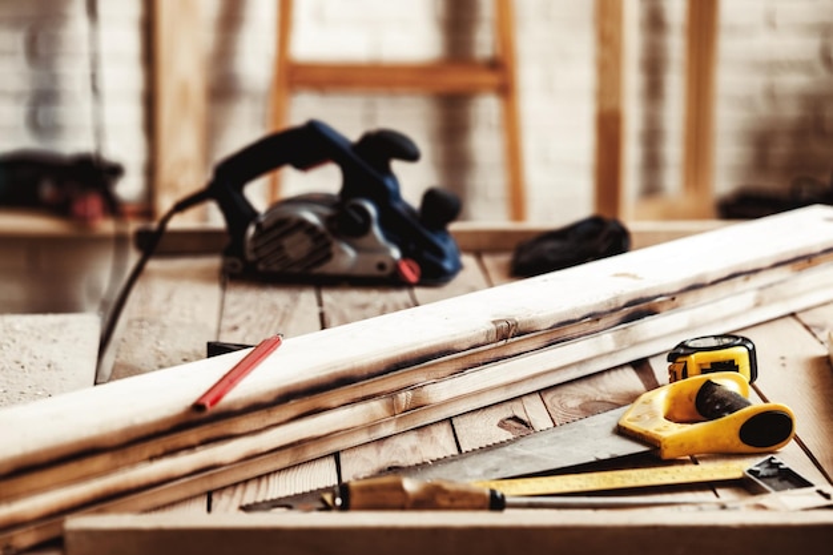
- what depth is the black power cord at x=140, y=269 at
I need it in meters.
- 1.855 m
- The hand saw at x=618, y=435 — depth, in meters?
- 1.342 m
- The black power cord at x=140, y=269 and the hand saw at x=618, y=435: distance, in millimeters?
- 704 mm
